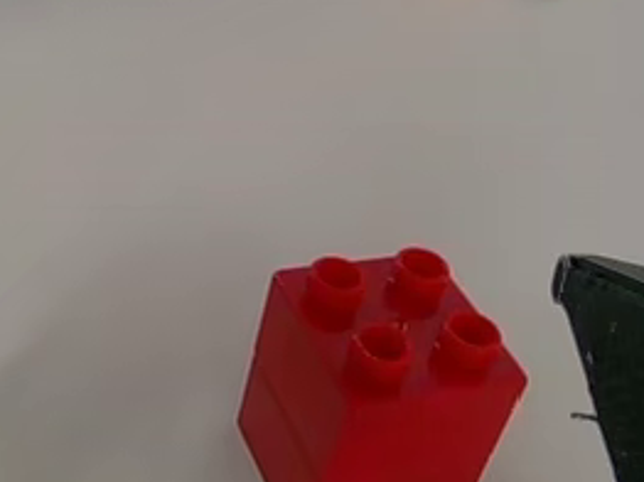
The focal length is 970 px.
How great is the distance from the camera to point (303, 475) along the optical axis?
6.29 inches

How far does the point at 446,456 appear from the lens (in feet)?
0.52

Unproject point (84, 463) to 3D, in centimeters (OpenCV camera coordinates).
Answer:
(-4.1, 3.9, 16.7)

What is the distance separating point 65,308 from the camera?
0.20 m

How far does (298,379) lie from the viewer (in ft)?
0.52

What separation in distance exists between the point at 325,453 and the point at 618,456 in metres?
0.06

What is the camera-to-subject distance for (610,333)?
98 millimetres

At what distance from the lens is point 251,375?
0.17 m

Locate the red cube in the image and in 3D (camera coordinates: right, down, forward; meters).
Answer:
(379, 397), at (0.008, 0.023, 0.145)

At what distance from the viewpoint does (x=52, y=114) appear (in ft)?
0.82

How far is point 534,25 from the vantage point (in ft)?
1.19

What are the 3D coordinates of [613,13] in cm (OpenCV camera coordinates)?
(11.0, -8.7, 38.5)
